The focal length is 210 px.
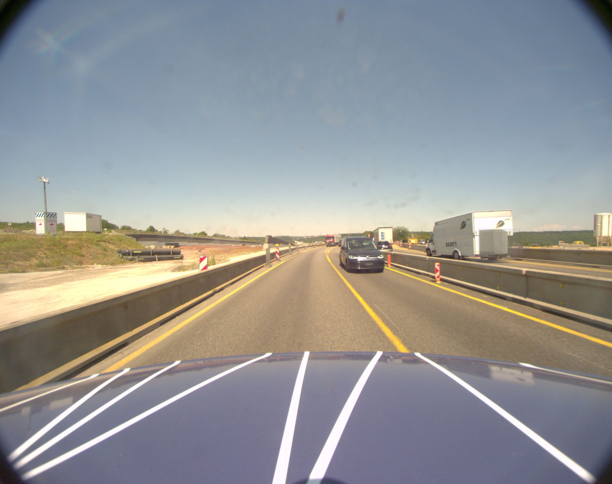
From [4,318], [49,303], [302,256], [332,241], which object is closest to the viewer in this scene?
[4,318]

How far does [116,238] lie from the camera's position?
33146mm

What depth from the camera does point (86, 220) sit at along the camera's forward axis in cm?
3300

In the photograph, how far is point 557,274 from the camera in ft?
29.6

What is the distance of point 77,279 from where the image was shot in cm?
1177

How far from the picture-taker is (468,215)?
43.1 ft

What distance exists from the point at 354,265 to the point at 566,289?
7846mm

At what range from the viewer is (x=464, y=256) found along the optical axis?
13.6m

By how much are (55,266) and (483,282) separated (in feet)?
89.2

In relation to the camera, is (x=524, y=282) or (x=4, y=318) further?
(x=4, y=318)

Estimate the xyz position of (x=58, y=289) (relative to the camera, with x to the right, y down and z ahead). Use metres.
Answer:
(-10.90, 1.96, 9.44)

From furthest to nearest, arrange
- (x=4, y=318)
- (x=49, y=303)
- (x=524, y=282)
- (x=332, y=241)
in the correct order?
(x=332, y=241) > (x=49, y=303) > (x=4, y=318) > (x=524, y=282)

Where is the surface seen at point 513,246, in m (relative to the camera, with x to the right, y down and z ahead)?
(11.19, 0.12, 11.68)

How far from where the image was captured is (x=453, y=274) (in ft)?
23.5

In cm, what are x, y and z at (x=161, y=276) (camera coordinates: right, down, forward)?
(-830, 184, 1224)

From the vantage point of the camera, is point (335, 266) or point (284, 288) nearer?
point (284, 288)

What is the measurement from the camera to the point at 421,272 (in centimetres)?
926

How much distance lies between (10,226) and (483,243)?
7921 cm

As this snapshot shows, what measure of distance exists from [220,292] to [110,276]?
10943mm

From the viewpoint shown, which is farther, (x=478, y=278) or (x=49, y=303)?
(x=49, y=303)

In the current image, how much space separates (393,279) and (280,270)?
643cm

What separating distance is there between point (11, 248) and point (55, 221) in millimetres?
10230

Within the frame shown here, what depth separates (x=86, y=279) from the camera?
1196cm
